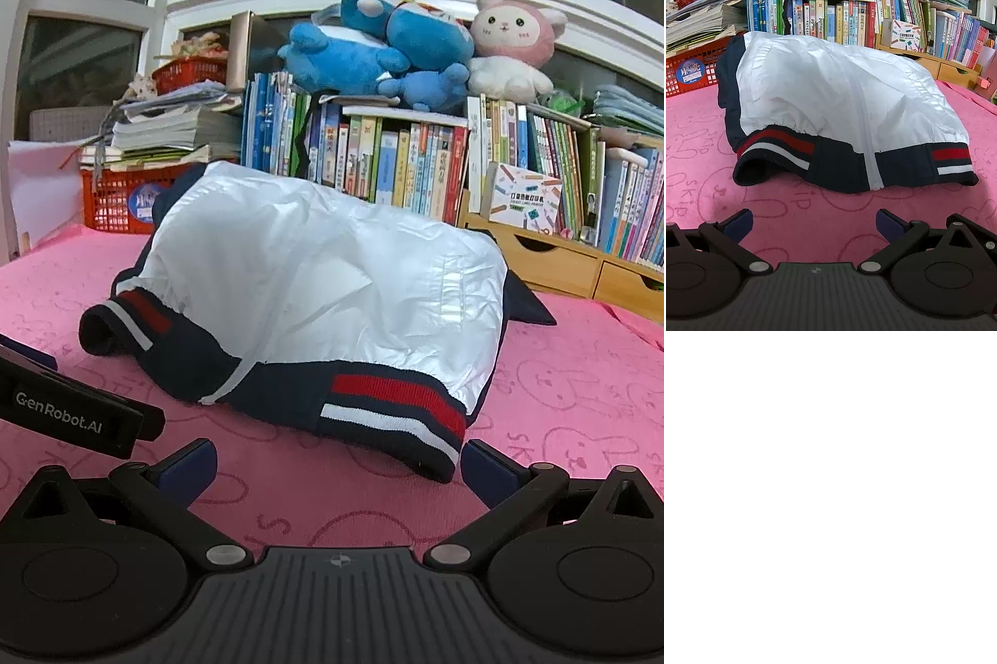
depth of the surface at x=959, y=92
491 mm
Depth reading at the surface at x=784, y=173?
200 mm
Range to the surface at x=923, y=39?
500 mm
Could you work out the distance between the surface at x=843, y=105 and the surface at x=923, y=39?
556 mm
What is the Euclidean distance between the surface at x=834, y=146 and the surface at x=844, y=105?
61 mm
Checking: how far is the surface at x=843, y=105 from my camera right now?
224 mm
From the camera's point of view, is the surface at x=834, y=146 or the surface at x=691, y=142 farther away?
The surface at x=691, y=142
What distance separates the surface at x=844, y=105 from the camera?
224 mm
